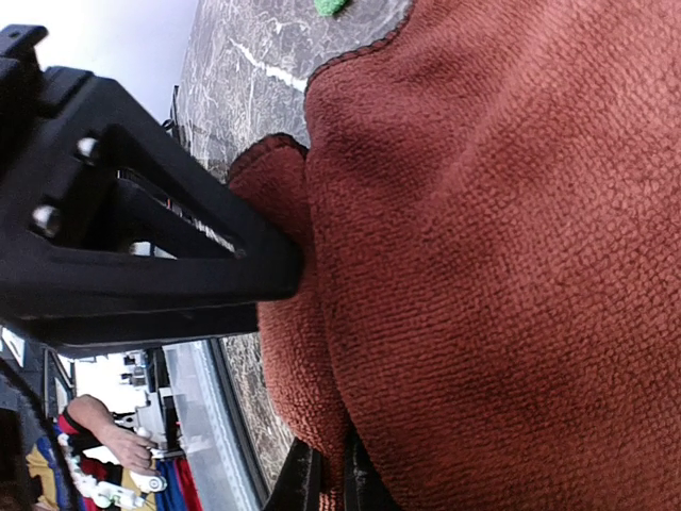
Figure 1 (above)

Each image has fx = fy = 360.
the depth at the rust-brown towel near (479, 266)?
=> ~67 mm
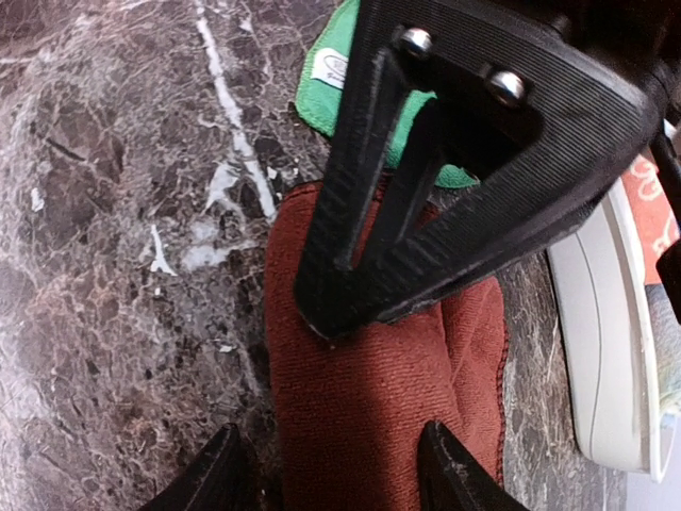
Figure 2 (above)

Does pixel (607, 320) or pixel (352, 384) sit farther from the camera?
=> pixel (607, 320)
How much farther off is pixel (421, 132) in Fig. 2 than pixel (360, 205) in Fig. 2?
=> ~24 mm
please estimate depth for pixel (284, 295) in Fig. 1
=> ~91 mm
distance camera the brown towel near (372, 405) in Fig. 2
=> ~83 mm
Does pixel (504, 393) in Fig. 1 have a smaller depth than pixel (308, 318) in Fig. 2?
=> yes
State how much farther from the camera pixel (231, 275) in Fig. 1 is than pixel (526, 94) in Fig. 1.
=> ~25 mm
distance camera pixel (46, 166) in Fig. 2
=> ~92 mm
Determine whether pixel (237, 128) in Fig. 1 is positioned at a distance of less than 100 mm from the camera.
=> no
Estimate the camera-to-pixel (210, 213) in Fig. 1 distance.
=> ~89 mm
